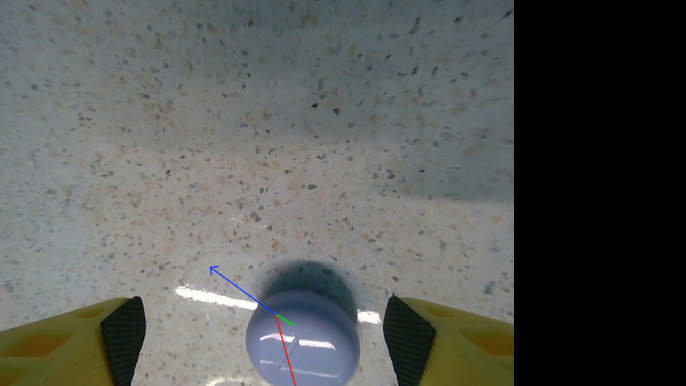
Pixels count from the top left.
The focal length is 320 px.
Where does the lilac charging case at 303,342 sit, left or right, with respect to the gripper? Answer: right
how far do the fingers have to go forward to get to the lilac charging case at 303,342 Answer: 2.1 cm
